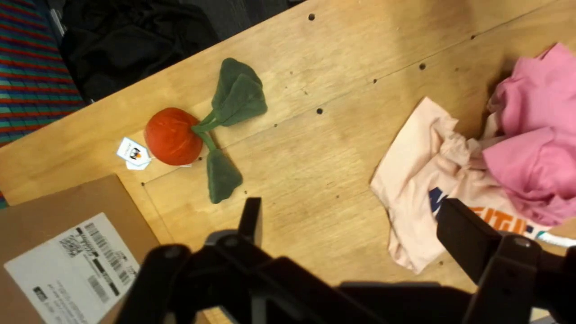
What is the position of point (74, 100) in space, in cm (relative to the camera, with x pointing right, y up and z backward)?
(-74.3, 21.9, -114.2)

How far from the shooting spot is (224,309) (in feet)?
0.378

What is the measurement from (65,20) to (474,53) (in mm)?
1463

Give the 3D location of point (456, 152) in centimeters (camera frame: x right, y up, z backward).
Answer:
(23.2, 1.6, -45.6)

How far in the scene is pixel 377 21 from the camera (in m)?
0.468

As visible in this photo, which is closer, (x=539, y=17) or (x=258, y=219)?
(x=258, y=219)

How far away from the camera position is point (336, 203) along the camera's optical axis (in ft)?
1.685

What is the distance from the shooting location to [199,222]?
20.82 inches

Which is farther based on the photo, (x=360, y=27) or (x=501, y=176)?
(x=360, y=27)

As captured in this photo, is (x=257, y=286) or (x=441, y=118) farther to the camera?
(x=441, y=118)

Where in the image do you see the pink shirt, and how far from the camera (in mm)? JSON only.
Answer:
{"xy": [540, 131], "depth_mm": 392}

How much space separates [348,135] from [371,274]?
0.743 ft

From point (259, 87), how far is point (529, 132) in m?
0.349

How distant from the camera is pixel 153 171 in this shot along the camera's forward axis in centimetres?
51.8

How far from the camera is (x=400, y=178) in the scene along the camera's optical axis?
1.605ft

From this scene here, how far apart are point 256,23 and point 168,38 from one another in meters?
0.341

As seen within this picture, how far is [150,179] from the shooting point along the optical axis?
1.709 ft

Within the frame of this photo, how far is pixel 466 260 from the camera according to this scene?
0.445 feet
